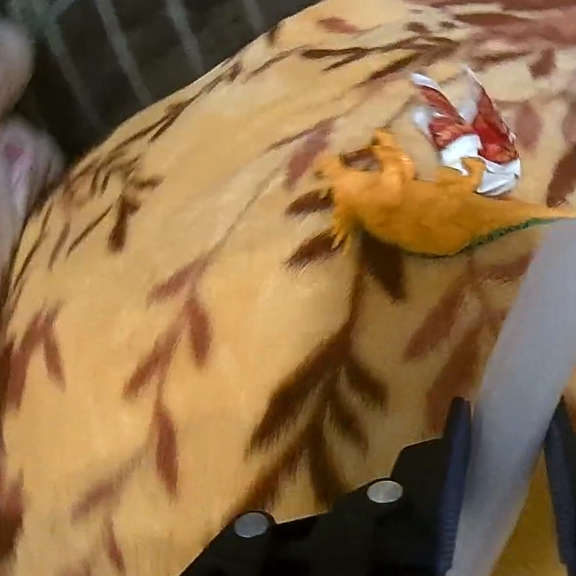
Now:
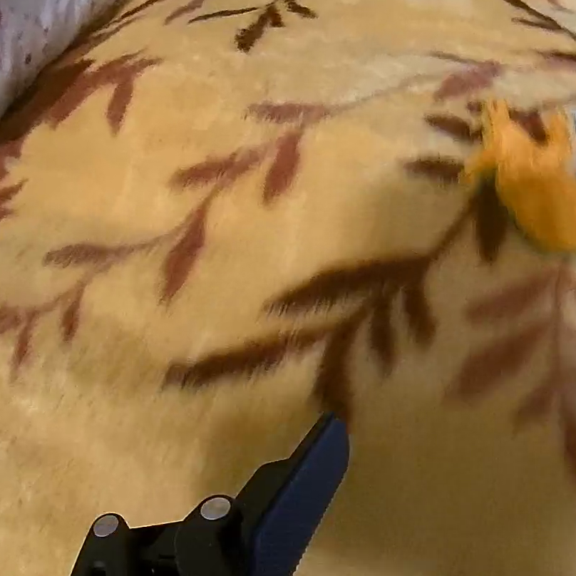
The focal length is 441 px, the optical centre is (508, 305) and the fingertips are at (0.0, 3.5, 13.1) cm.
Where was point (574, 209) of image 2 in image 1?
[439, 209]
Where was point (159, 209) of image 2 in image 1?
[129, 424]
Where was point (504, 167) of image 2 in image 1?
[362, 211]
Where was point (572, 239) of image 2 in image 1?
[458, 234]
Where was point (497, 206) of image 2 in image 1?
[382, 247]
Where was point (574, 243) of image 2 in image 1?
[462, 236]
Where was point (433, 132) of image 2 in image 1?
[297, 219]
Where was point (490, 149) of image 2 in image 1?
[344, 203]
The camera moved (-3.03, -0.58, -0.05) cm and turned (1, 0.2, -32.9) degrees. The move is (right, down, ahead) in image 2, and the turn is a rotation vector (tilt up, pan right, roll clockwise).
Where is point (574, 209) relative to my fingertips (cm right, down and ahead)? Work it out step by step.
Same point in image 1: (439, 209)
Lens distortion: small
Without the rotation = (439, 209) rotated by (-1, -0.2, 32.9) degrees = (499, 194)
Shift in x = 499 - 574 = -75 px
Pixels from centre = 499 - 508 = -9 px
Depth = (focal length × move right - pixels from centre × move ahead) / shift = (441 × (-3.03) - (-9) × (-0.05)) / (-75) = (-1336.23 - 0.45) / (-75) = -1336.68 / (-75) = 17.8 cm
Right of the camera = (x - centre x) × depth / focal length = (574 - 508) × 17.8 / 441 = 2.7 cm
Down from the camera = (y - centre y) × depth / focal length = (209 - 305) × 17.8 / 441 = -3.9 cm
Offset = (right, down, depth) - fingertips = (2.7, -3.9, 17.8) - (0.0, 3.5, 13.1) = (2.7, -7.4, 4.7) cm
Between the fingers? no
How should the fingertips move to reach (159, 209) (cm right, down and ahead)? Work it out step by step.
Same point in image 1: (129, 424)
Lens distortion: too large to triangulate
Depth ≈ 14.6 cm
Right of the camera ≈ -15.5 cm
Down from the camera ≈ -4.3 cm
Offset = (right, down, depth) - fingertips = (-15.5, -4.3, 14.6) - (0.0, 3.5, 13.1) = (-15.5, -7.8, 1.5) cm
Between the fingers? no
